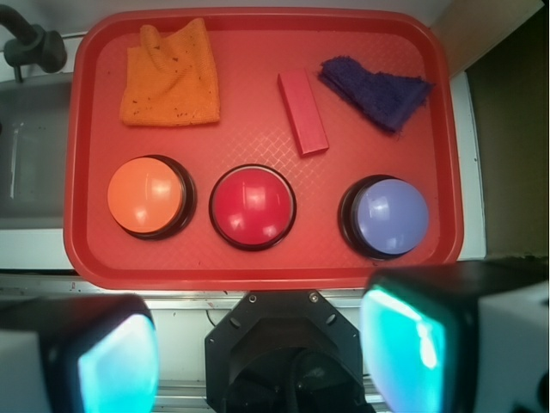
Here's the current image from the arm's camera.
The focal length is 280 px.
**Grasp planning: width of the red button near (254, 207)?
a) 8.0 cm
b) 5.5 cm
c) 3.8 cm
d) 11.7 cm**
a) 8.0 cm

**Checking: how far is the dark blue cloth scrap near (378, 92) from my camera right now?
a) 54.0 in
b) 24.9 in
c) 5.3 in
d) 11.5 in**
d) 11.5 in

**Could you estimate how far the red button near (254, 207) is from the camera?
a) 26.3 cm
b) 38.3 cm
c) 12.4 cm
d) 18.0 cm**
a) 26.3 cm

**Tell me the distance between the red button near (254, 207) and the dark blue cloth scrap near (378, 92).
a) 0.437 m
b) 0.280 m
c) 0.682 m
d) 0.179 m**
d) 0.179 m

